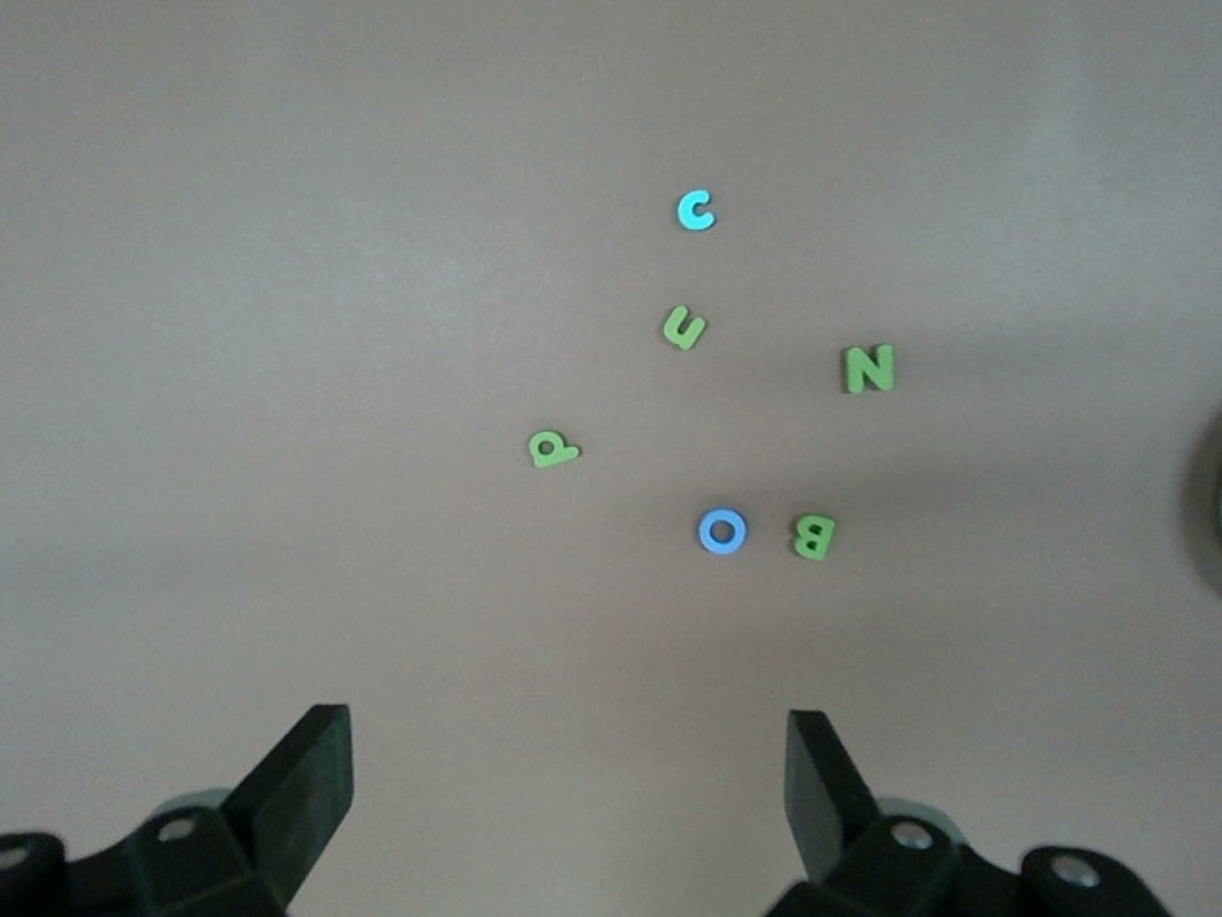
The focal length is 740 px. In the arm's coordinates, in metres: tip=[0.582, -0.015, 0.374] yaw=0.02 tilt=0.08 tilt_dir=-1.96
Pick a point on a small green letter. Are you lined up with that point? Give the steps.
Small green letter: pixel (863, 367)
Going straight down, the gripper lands at: (618, 471)
Error right in the picture ≈ 0.170 m
Error up in the picture ≈ 0.072 m
Picture right, in the arm's axes = (cos(yaw), sin(yaw)) = (cos(0.02), sin(0.02)) = (1.000, 0.020)
Picture up, in the arm's axes = (-sin(yaw), cos(yaw)) = (-0.020, 1.000)
Move = error right * picture right + error up * picture up = 0.170 * (1.000, 0.020) + 0.072 * (-0.020, 1.000) = (0.169, 0.075) m
Goal = tip + move = (0.582, -0.015) + (0.169, 0.075) = (0.751, 0.060) m
Distance to move = sqrt(0.169^2 + 0.075^2) = 0.185 m
Lined up (within 0.02 m)? 0.185 >= 0.02, so no
